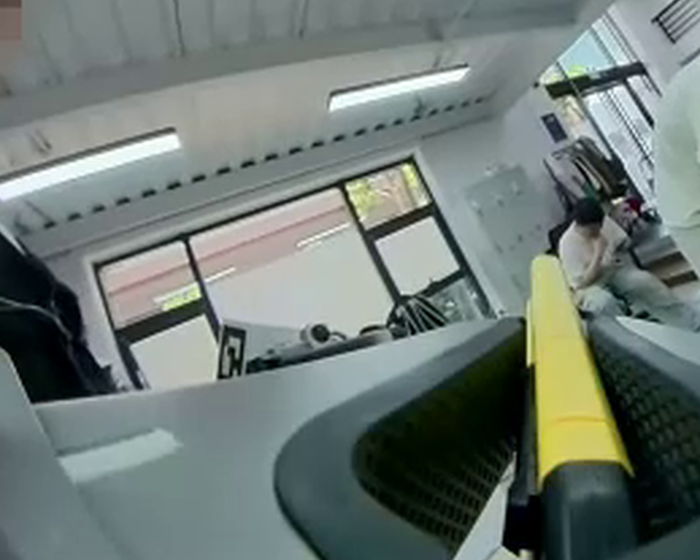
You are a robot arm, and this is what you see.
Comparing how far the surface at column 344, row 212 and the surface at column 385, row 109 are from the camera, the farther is the surface at column 344, row 212.
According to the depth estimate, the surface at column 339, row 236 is 5.0 m from the camera.
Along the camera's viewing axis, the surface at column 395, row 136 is 4.8 m out.
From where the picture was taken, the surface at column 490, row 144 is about 5.1 m away.
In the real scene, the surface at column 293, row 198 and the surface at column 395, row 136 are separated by 1.4 m, point to point.
